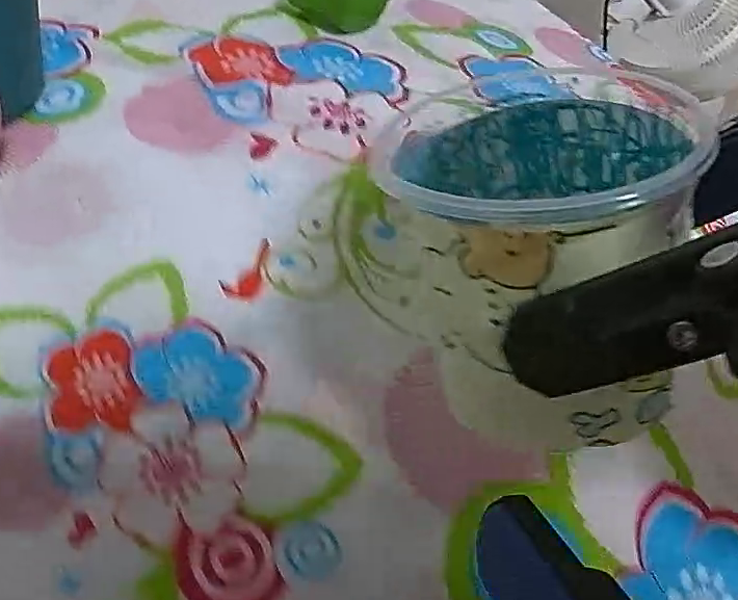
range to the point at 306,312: 9 in
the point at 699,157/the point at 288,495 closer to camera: the point at 699,157
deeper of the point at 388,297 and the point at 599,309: the point at 388,297
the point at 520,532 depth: 4 in
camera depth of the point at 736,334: 3 in
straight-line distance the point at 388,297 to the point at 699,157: 5 in
